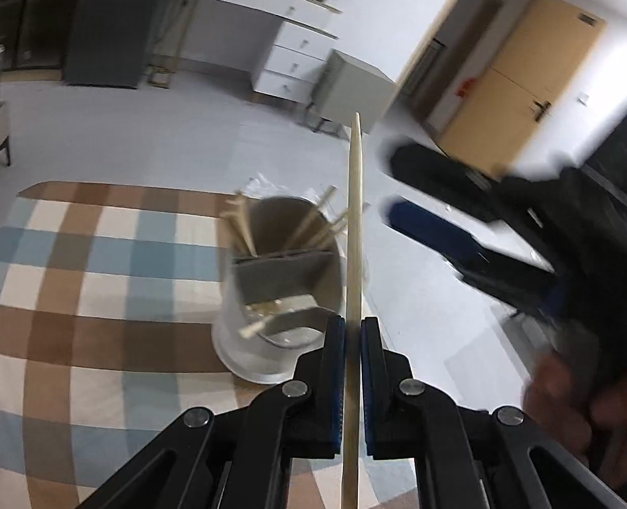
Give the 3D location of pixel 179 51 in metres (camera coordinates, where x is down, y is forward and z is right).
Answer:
(-1.245, 1.543, -0.875)

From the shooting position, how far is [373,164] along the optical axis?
1.796 meters

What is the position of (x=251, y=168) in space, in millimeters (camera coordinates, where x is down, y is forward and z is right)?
(-354, 1265, -260)

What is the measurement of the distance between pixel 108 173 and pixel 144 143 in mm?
253

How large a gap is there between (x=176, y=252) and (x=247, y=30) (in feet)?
6.553

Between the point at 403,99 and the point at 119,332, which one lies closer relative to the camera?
the point at 119,332

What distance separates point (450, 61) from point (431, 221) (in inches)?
168.66

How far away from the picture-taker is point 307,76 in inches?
65.41

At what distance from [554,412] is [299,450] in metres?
0.117

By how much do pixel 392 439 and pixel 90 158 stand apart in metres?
1.268

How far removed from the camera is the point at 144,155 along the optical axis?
1055 millimetres

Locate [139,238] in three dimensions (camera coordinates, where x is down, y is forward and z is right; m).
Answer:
(-0.021, 0.395, -0.244)

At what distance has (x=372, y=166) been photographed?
5.752 feet

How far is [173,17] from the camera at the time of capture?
1.408 m

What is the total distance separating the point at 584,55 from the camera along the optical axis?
54.52 inches

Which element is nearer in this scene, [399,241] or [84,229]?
[84,229]

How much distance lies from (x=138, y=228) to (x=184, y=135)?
3.348ft

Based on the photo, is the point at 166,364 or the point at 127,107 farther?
the point at 127,107

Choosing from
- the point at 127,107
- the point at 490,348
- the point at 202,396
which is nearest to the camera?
the point at 202,396

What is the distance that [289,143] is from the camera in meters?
1.548

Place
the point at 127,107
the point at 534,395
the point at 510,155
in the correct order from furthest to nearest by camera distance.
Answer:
the point at 510,155
the point at 127,107
the point at 534,395

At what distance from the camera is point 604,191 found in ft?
0.219

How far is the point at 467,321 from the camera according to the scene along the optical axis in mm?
1140
